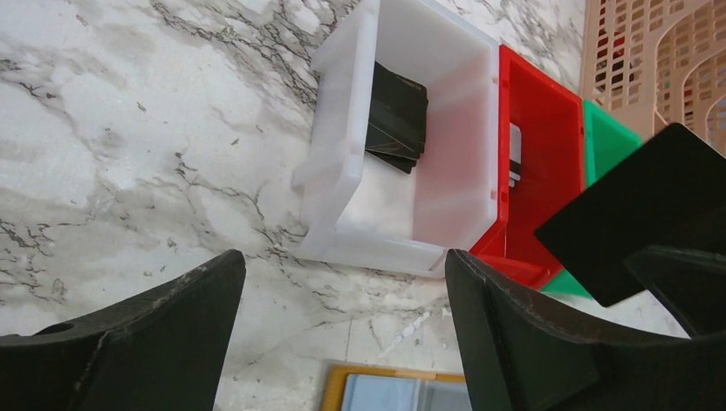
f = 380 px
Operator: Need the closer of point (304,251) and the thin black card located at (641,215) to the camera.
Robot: the thin black card located at (641,215)
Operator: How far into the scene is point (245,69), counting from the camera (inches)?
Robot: 10.2 in
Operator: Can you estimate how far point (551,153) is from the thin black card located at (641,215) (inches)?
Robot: 8.0 in
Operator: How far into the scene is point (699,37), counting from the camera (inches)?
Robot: 19.7 in
